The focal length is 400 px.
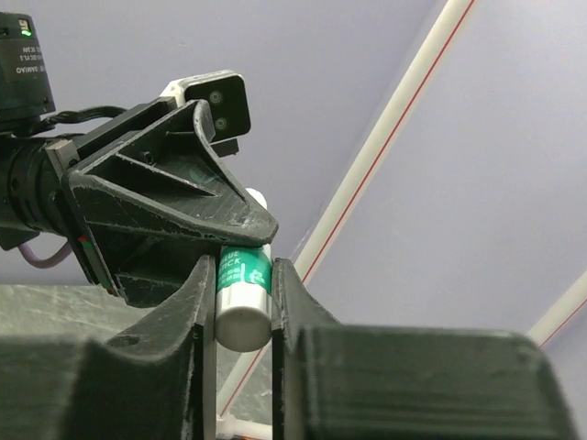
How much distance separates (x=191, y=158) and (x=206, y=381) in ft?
0.431

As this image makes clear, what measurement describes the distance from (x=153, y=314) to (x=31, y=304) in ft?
2.157

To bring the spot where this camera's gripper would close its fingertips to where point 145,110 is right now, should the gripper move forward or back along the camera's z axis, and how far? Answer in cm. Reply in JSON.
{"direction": "forward", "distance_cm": 5.4}

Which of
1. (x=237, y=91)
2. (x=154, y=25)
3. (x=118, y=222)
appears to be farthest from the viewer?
(x=154, y=25)

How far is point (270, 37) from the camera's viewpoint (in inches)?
25.85

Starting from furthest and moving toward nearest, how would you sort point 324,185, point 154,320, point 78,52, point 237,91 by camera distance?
point 324,185, point 78,52, point 237,91, point 154,320

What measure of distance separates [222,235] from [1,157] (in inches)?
5.99

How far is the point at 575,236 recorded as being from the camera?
0.597m

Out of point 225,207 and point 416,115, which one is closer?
point 225,207

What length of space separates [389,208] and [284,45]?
1.252 ft

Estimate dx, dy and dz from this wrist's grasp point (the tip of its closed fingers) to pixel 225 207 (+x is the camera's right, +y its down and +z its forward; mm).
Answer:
(-11, -23, 5)

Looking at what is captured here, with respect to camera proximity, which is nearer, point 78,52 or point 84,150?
point 84,150

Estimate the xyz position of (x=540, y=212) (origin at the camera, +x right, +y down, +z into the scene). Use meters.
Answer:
(0.378, -0.012, 0.634)

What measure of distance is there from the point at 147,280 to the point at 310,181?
75.7 centimetres

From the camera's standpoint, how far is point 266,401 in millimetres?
683

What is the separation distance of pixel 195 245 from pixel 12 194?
0.116 metres

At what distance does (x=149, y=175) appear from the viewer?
163mm

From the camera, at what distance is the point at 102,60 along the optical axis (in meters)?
0.537

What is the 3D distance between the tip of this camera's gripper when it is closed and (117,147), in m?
0.080

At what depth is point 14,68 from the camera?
193mm

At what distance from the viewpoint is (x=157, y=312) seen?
0.091 metres

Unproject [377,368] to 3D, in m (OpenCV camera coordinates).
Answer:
(0.007, 0.012, 0.032)

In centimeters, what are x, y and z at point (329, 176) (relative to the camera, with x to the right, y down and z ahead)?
(8.2, -10.2, 93.6)

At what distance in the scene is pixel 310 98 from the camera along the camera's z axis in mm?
775

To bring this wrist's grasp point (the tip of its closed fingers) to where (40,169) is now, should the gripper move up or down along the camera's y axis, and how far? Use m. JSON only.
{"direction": "up", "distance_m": 0.044}

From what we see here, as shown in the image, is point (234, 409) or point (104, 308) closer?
point (234, 409)

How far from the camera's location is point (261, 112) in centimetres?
73.1
